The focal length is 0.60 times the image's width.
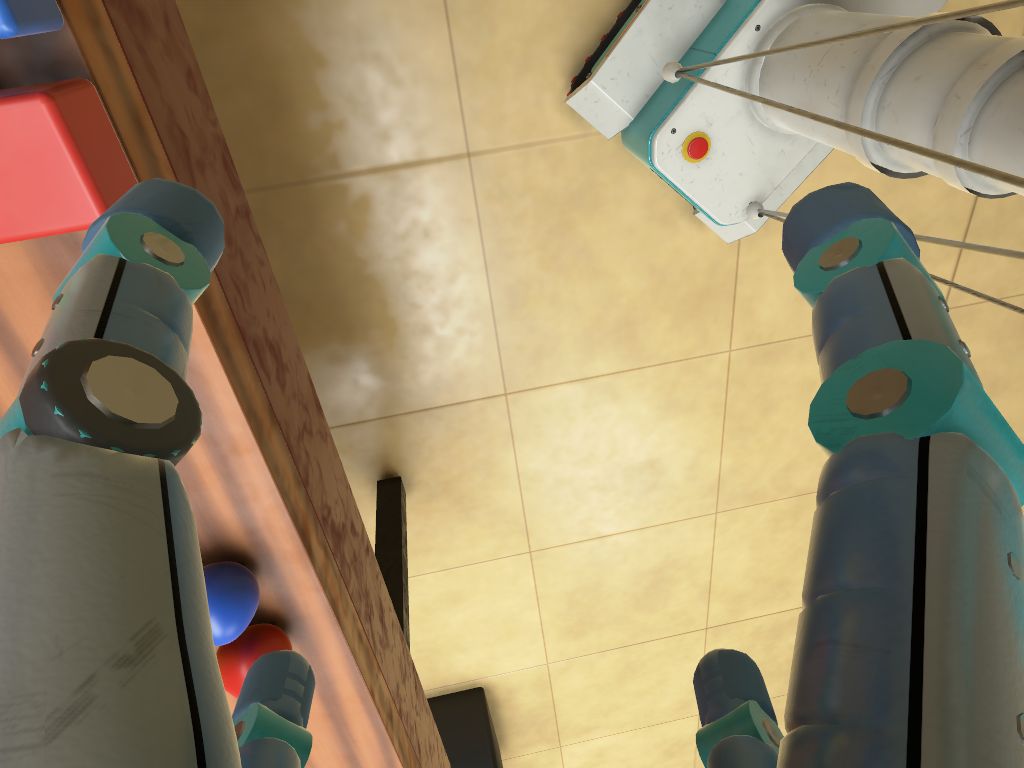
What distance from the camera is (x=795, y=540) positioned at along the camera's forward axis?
1.948 meters

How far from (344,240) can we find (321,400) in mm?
380

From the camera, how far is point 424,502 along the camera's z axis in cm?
162.2

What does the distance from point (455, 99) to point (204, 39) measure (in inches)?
16.20

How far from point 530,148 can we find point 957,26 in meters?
0.678

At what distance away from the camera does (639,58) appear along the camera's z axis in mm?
1010

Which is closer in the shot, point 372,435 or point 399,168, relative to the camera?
point 399,168

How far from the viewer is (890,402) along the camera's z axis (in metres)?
0.059

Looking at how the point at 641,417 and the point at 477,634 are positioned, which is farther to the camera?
the point at 477,634

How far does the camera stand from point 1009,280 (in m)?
1.535

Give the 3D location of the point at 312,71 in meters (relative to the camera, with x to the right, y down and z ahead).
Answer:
(-0.336, -0.527, 1.061)

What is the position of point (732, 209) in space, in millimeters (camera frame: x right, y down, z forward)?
(371, -294, 1060)

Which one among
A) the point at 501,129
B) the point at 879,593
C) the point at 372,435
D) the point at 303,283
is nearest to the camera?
the point at 879,593

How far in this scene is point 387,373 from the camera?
139.9 centimetres

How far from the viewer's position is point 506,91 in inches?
44.33

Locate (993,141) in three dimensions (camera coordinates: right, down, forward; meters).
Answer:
(0.448, -0.226, 0.586)

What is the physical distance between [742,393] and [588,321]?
0.481 metres

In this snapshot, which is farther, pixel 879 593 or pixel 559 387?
pixel 559 387

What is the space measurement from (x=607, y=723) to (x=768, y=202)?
6.570 ft

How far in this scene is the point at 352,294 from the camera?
128.6 cm

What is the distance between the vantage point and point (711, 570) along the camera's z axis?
196.3 centimetres

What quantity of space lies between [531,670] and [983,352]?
5.339 ft

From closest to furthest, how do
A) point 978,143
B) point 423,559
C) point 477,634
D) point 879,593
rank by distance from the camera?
point 879,593, point 978,143, point 423,559, point 477,634
